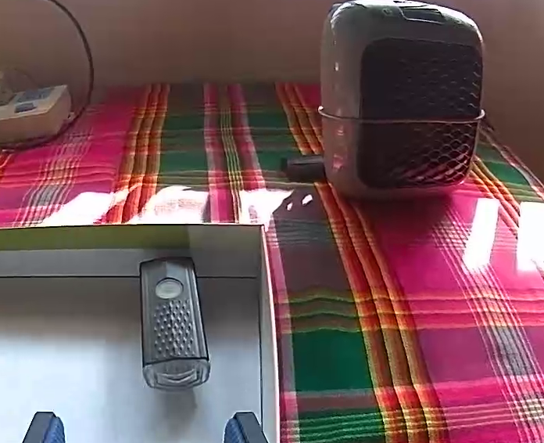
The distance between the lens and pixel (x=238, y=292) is 10 inches.
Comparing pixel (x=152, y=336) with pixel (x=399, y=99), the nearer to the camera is pixel (x=152, y=336).
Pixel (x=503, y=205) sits 14 inches from the camera.
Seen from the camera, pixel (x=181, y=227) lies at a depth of 9 inches.
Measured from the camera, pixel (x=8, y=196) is 12 inches away.
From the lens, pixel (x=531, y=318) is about 10 inches away.
